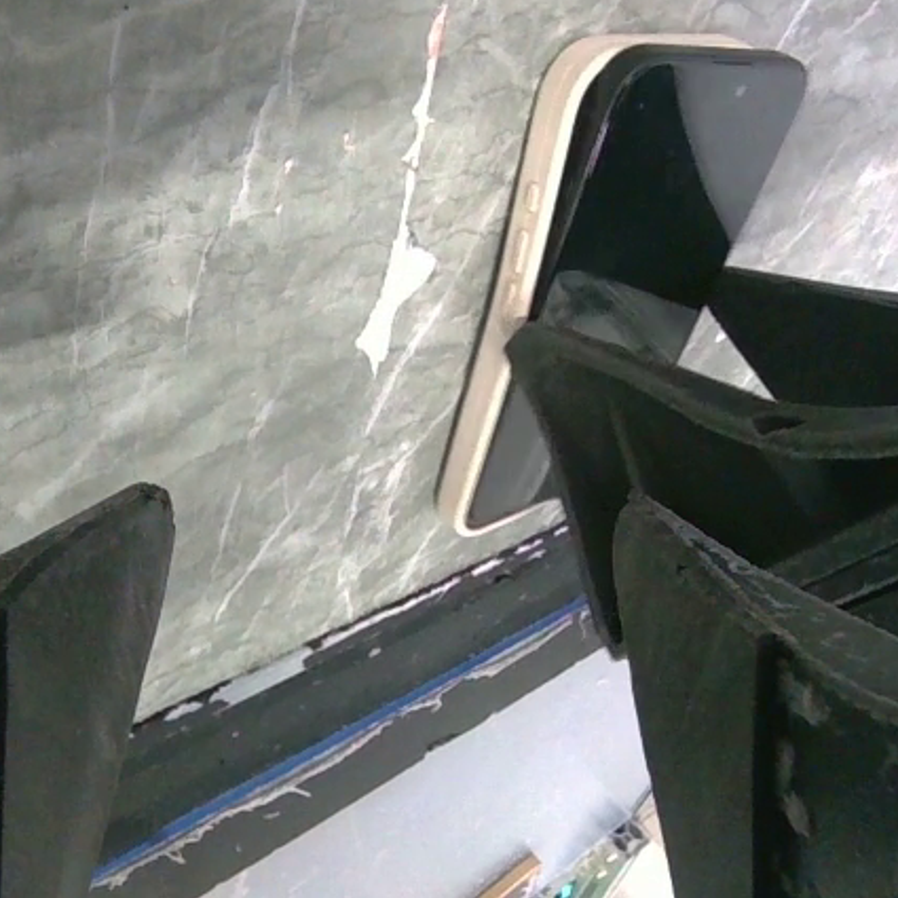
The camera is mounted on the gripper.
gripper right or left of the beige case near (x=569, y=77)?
left
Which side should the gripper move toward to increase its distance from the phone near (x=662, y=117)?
left
